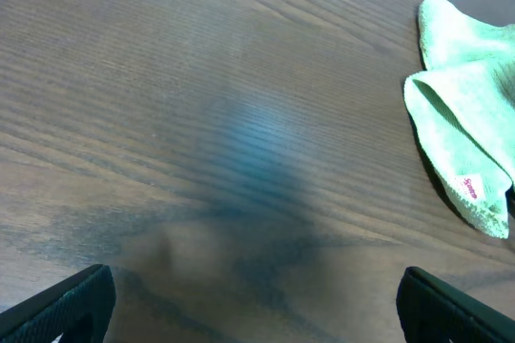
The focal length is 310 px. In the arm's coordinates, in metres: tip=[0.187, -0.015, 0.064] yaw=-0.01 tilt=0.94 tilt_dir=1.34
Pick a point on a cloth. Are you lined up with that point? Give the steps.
Cloth: at (481, 95)
Spot straight below the gripper: (210, 297)
Offset right in the picture ≈ 0.235 m
Offset up in the picture ≈ 0.176 m
Picture right, in the arm's axes = (cos(yaw), sin(yaw)) = (cos(-0.01), sin(-0.01)) = (1.000, -0.010)
Picture up, in the arm's axes = (-sin(yaw), cos(yaw)) = (0.010, 1.000)
Move = offset right × picture right + offset up × picture up = 0.235 × (1.000, -0.010) + 0.176 × (0.010, 1.000) = (0.237, 0.174) m
Goal = tip + move = (0.187, -0.015) + (0.237, 0.174) = (0.424, 0.159) m
Length of the move = √(0.237² + 0.174²) = 0.294 m
Lined up (within 0.02 m)? 0.294 ≥ 0.02, so no
